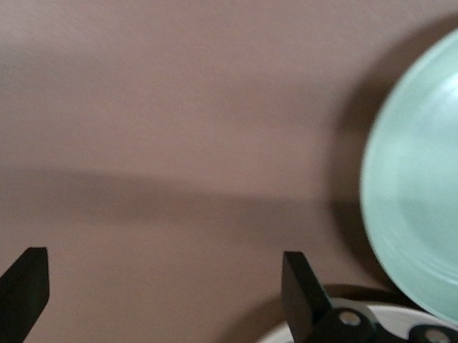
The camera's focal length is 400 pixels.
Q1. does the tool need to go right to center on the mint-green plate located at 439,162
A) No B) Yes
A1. B

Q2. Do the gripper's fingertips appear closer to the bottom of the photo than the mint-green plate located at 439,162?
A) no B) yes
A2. B

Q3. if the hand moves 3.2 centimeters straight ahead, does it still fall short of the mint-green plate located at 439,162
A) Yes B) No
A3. A

